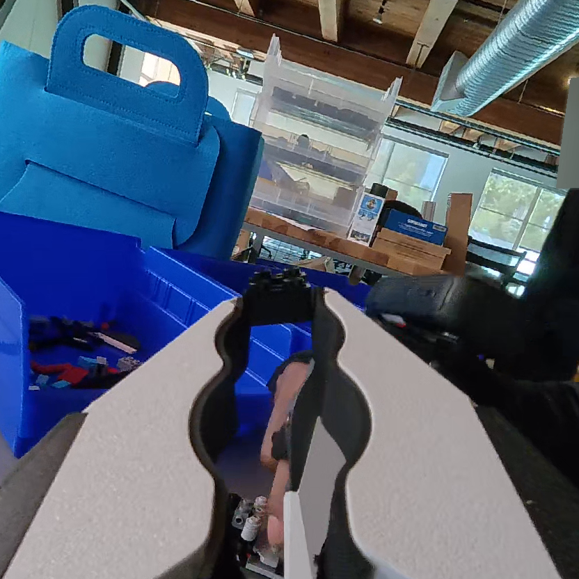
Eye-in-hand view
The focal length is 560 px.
Query: Say the depth of the spot at (75,209). Measure in mm. Leave out the unit.
Result: 677
Query: Say the depth of the spot at (215,129). Measure in mm. Leave out the unit.
Result: 670
Query: Say the depth of the spot at (148,323). Measure in mm. Leave out the unit.
Result: 597
Query: Say the depth of the spot at (48,92). Measure in mm. Leave out the unit.
Result: 668
Query: Say the depth of the spot at (525,389). Measure in mm. Leave out the unit.
Result: 419
Query: Say the depth of the spot at (432,308). Measure in mm. Leave out the unit.
Result: 241
Query: The spot at (432,308) and the spot at (215,129): distance? Measure in mm. Leave out the unit.
Result: 490
